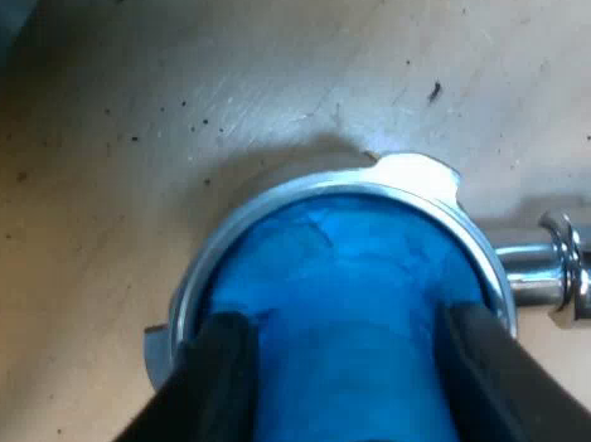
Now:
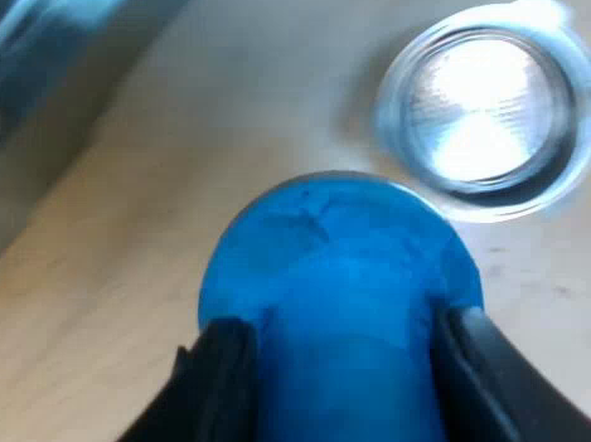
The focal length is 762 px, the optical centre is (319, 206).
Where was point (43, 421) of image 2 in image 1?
out of view
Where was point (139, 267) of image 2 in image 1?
out of view
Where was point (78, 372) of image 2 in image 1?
out of view
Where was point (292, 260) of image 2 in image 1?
moved
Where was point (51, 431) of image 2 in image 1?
out of view
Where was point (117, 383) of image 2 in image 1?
out of view
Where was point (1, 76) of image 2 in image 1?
out of view
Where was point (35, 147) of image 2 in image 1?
out of view
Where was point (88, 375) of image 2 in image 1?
out of view
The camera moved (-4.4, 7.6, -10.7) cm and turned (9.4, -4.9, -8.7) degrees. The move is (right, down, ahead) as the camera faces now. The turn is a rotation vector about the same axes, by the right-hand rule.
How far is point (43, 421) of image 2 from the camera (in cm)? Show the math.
In image 1: out of view, so can't triangulate
Estimated depth ~ 25.0 cm
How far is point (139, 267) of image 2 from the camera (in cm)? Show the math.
In image 1: out of view, so can't triangulate
Estimated depth ~ 24.9 cm
